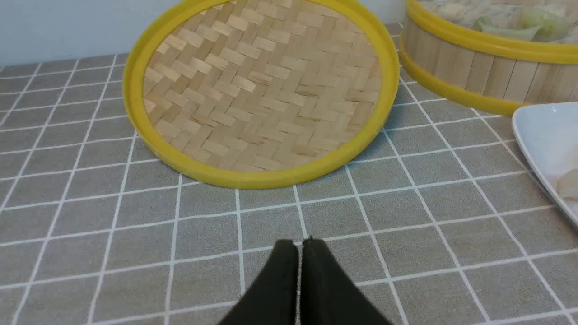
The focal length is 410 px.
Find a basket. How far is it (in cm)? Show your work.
Location: (469, 67)
Opposite edges: (475, 108), (496, 35)
Apparent span = sqrt((496 - 475)^2 + (108 - 35)^2) = 76 px
Real span: about 7.1 cm
Depth = focal length * real span / apparent span = 410 * 7.1 / 76 = 38.3 cm
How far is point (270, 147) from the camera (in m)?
0.363
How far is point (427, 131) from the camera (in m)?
0.384
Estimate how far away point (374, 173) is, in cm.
34.4
